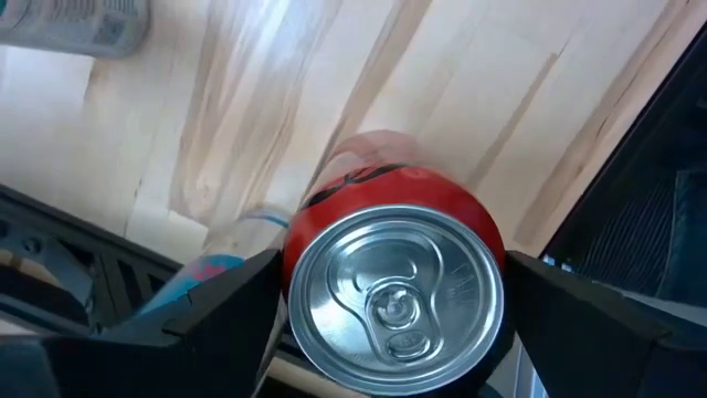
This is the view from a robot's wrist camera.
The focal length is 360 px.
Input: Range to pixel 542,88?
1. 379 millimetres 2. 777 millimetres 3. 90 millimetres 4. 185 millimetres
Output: 4.
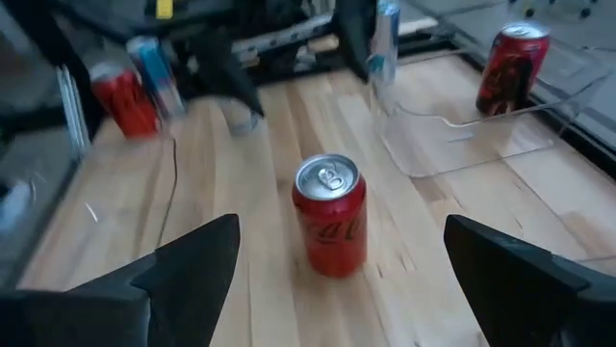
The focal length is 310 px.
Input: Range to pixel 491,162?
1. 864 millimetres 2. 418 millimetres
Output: 2.
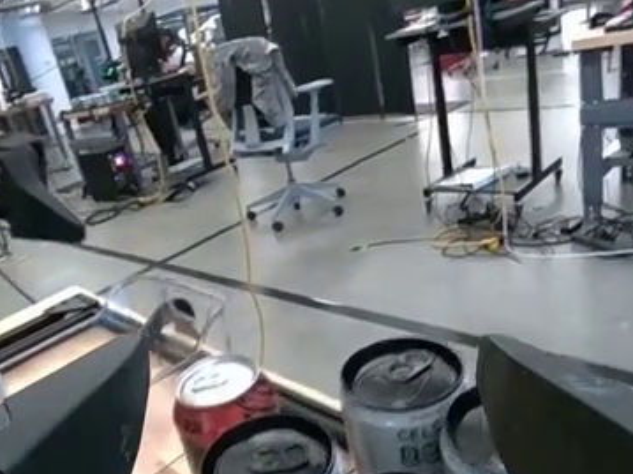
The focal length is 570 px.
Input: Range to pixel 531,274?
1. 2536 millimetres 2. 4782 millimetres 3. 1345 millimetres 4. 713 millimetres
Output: 1.
